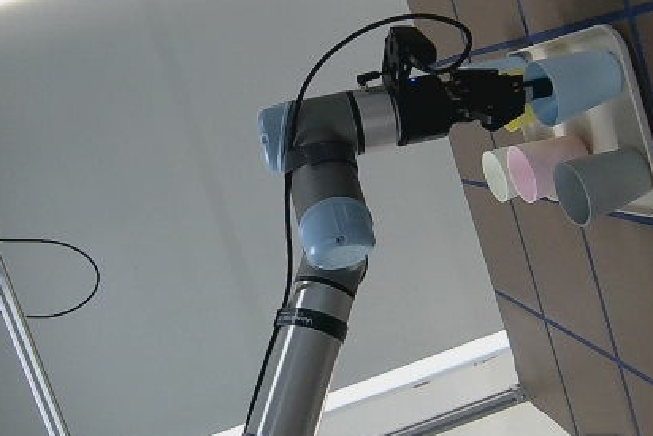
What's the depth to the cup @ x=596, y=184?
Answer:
Roughly 0.795 meters.
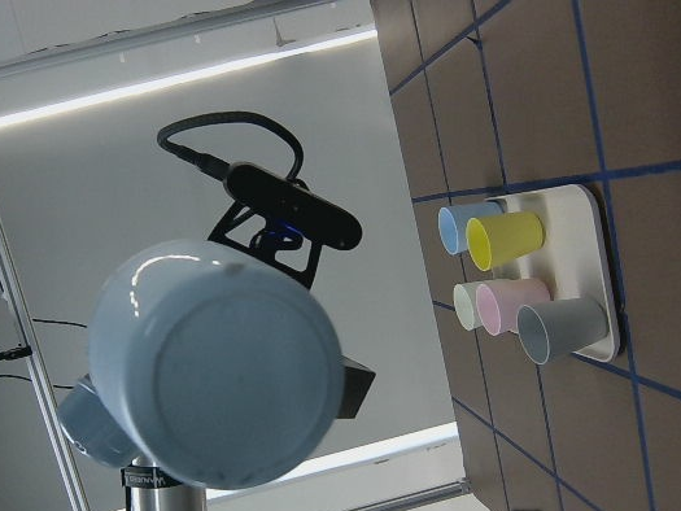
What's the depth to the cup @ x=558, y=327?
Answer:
Roughly 0.719 meters.
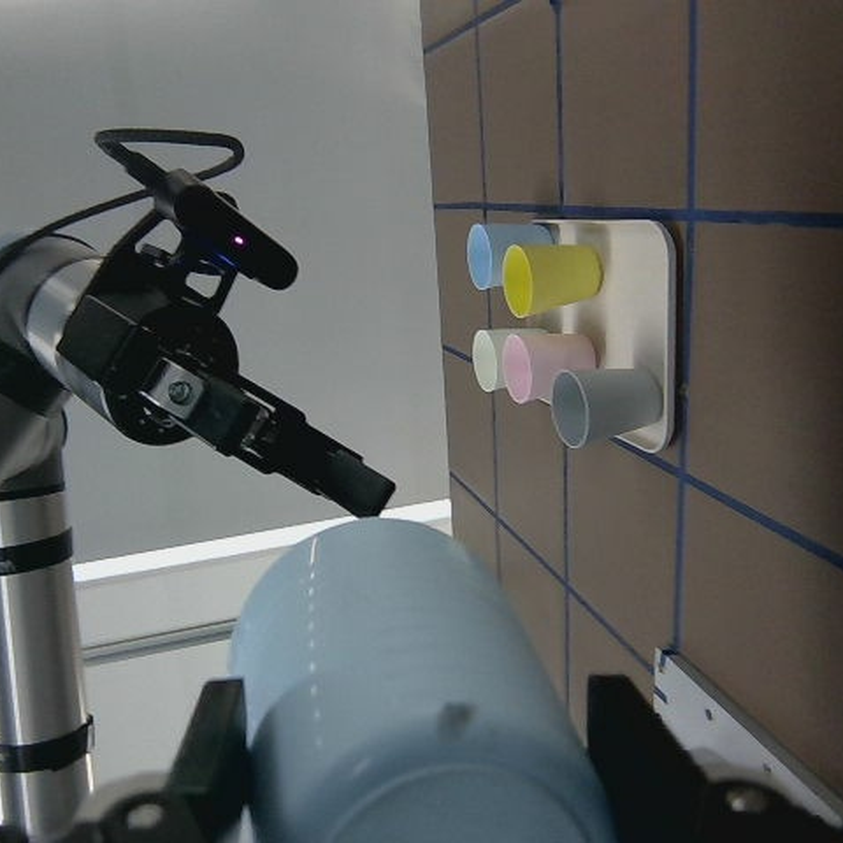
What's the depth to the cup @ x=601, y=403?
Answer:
Roughly 0.752 meters.
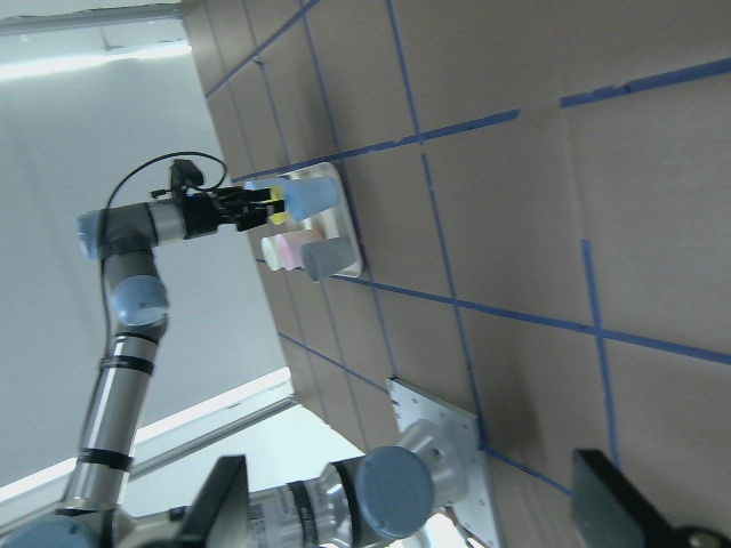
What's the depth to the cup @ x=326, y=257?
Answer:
Roughly 0.959 meters.
